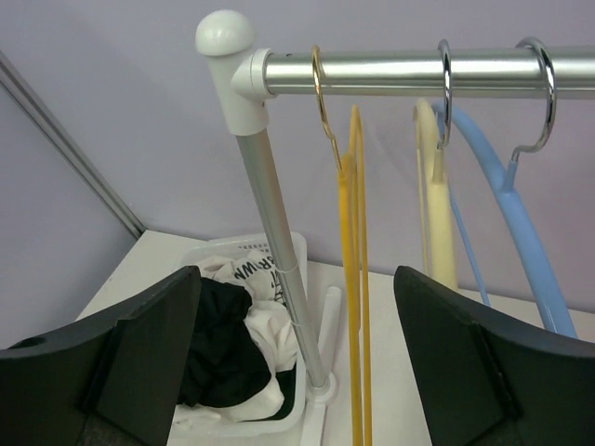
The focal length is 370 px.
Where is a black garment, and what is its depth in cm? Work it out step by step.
Location: (226, 372)
Edge pixels: (220, 407), (244, 289)
Apparent size = sqrt((244 - 220)^2 + (407 - 289)^2) = 120 px
True size: about 17.1 cm
Distance from the camera = focal length * true size / apparent size = 370 * 17.1 / 120 = 52.7 cm
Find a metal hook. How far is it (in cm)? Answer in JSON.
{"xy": [317, 70], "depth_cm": 17.0}
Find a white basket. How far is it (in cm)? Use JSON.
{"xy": [232, 246], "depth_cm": 72.1}
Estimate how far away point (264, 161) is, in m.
0.235
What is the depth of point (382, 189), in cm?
55.0
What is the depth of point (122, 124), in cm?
65.8
